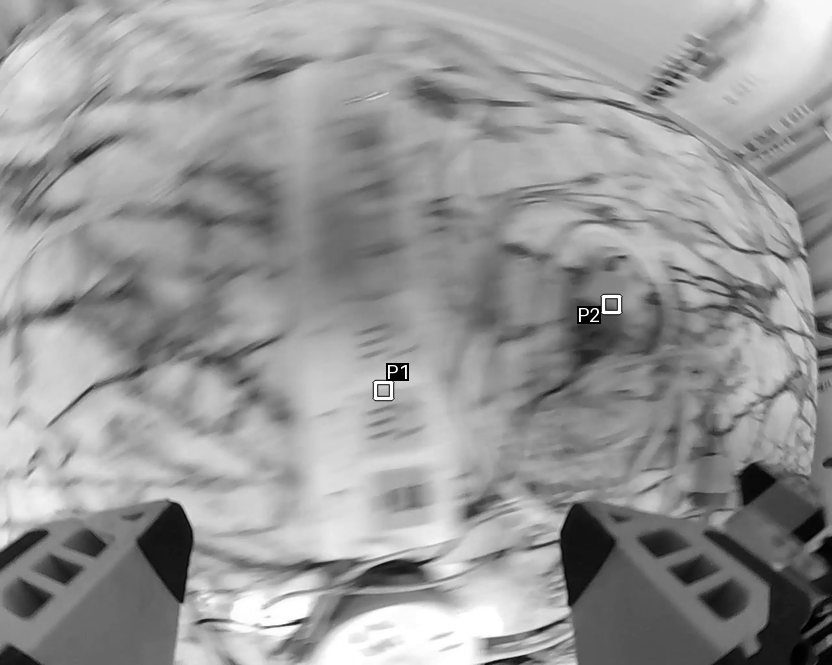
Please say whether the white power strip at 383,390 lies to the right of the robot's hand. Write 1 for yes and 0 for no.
1
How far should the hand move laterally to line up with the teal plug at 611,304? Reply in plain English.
The side offset from the fingertips to the teal plug at 611,304 works out to 163 mm to the right.
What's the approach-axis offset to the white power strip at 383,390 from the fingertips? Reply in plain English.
The axial distance from the jaws to the white power strip at 383,390 is 120 mm.
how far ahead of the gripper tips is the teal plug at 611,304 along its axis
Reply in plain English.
The approach depth from the fingertips to the teal plug at 611,304 is about 161 mm.
